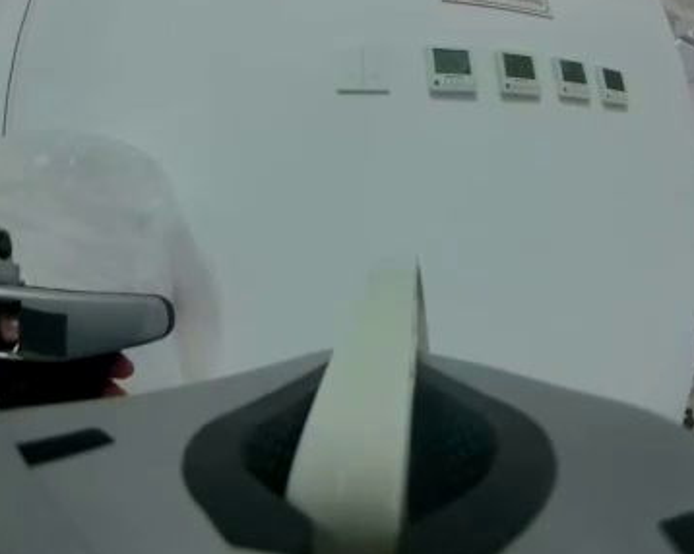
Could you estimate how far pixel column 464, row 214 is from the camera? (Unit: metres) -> 0.433 metres
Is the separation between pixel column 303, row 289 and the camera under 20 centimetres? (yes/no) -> no
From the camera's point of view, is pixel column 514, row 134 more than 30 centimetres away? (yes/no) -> yes
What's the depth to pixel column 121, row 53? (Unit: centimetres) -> 36.2 centimetres
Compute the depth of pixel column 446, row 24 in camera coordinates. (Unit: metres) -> 0.366 metres
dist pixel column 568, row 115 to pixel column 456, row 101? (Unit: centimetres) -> 24.1 centimetres
